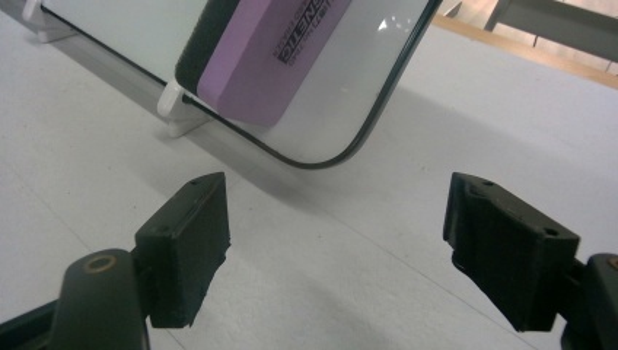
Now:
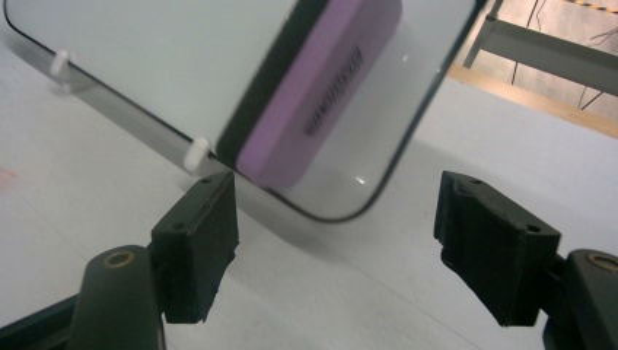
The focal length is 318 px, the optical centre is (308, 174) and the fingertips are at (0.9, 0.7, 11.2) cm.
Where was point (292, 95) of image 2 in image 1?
[258, 7]
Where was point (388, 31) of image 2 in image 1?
out of view
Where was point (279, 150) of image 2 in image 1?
[244, 75]
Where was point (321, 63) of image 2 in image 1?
out of view
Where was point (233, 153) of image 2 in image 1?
[195, 80]
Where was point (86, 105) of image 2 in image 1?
[63, 55]
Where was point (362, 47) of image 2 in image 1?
out of view
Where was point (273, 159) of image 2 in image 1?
[238, 85]
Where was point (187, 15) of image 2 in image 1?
out of view
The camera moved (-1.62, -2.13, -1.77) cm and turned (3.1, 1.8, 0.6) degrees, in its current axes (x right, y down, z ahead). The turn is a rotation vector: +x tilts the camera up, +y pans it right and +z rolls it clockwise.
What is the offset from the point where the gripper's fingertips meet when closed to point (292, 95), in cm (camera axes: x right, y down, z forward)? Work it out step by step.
Same point in image 1: (258, 7)
Lens distortion: small
With the camera's turn undone = (258, 7) rotated by (-3.1, -1.8, -0.6) degrees = (248, 28)
Shift in y = 28 - 95 = -67 px
Pixels from centre = 28 - 174 = -146 px
Depth = (focal length * move down - pixels from centre * move ahead) / shift = (318 * (-2.13) - (-146) * (-1.77)) / (-67) = (-677.34 - 258.42) / (-67) = -935.76 / (-67) = 14.0 cm
Right of the camera = (x - centre x) * depth / focal length = (292 - 308) * 14.0 / 318 = -0.7 cm
Down from the camera = (y - centre y) * depth / focal length = (95 - 174) * 14.0 / 318 = -3.5 cm
Offset = (right, down, depth) - fingertips = (-0.7, -3.5, 14.0) - (0.9, 0.7, 11.2) = (-1.6, -4.2, 2.8) cm
If I closed now, would that point be between the fingertips? no
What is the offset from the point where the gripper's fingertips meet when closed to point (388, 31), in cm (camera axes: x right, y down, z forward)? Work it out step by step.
Same point in image 1: out of view, so can't triangulate
Depth ≈ 16.1 cm
Right of the camera = (x - centre x) * depth / focal length = (388 - 308) * 16.1 / 318 = 4.1 cm
Down from the camera = (y - centre y) * depth / focal length = (31 - 174) * 16.1 / 318 = -7.2 cm
Offset = (right, down, depth) - fingertips = (4.1, -7.2, 16.1) - (0.9, 0.7, 11.2) = (3.2, -7.9, 4.9) cm
If I closed now, would that point be between the fingertips? no
